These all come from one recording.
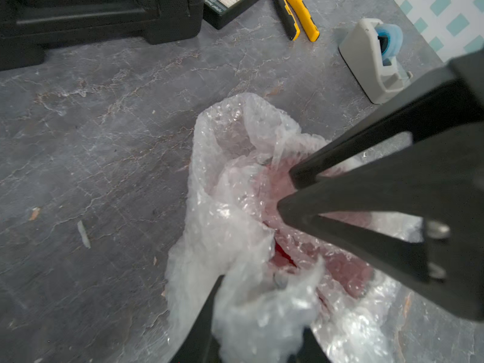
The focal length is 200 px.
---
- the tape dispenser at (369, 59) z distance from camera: 0.299 metres
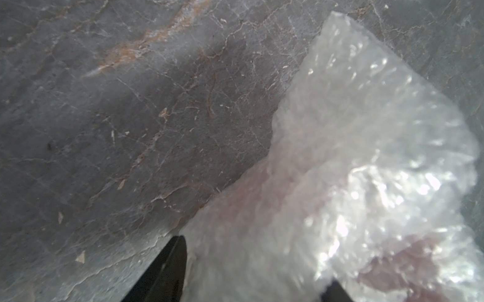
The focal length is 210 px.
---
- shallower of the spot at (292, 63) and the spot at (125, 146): The spot at (125, 146)
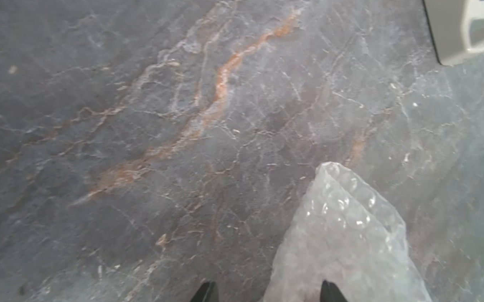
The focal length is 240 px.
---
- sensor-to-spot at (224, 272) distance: 0.143 metres
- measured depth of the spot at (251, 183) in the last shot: 0.153 metres
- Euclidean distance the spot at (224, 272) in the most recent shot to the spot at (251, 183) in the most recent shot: 0.053 metres
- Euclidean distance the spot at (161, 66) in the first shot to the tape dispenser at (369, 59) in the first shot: 0.297 metres
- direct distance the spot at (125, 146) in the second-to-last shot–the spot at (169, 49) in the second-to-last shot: 0.062 metres
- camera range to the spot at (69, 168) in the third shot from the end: 0.166 metres
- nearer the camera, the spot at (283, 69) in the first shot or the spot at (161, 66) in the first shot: The spot at (161, 66) in the first shot
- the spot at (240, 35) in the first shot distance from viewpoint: 0.272 metres
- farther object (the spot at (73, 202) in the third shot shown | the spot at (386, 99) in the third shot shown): The spot at (386, 99) in the third shot shown
